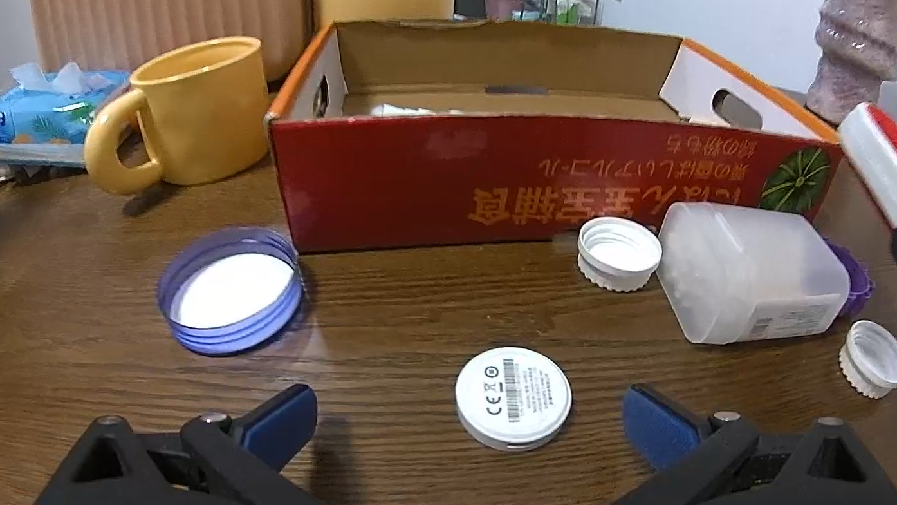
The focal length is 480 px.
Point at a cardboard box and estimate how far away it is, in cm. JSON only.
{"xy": [571, 126], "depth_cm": 20.0}
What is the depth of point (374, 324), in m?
0.197
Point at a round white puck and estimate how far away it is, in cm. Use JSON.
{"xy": [513, 399], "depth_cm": 16.1}
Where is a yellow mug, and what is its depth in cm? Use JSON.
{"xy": [199, 100], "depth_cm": 24.4}
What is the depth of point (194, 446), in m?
0.077
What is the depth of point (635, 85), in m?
0.420
